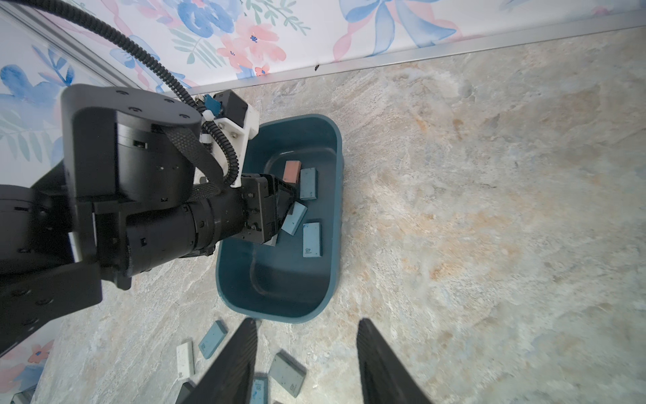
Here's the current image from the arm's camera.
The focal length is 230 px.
[request] Tell me how much more distant point <330, 377> is than point <230, 112>. A rough figure will do.
[reply] 0.04 m.
[request] Depth of point <313, 75> from the viewer?
(A) 0.80 m
(B) 0.44 m
[reply] B
[request] Point <423, 387> — depth?
(A) 0.13 m
(B) 0.80 m
(C) 0.24 m
(D) 0.44 m
[reply] C
[request] I'm wondering how far the printed blue eraser seen at <312, 240> is from point <423, 387>.
(A) 0.19 m
(B) 0.35 m
[reply] A
[request] What distance separates point <188, 134> from the camera?
(A) 0.05 m
(B) 0.08 m
(C) 0.25 m
(D) 0.14 m
[reply] D
[request] Need depth of the printed blue eraser seen at <312, 240> from the camera.
(A) 0.50 m
(B) 0.31 m
(C) 0.79 m
[reply] B
